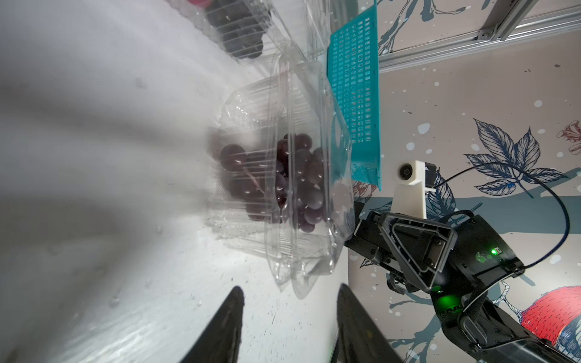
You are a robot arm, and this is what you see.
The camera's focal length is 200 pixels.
1. Compare the container at pixel (249, 27) and the turquoise basket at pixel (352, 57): which is nearer the fingertips?
The container.
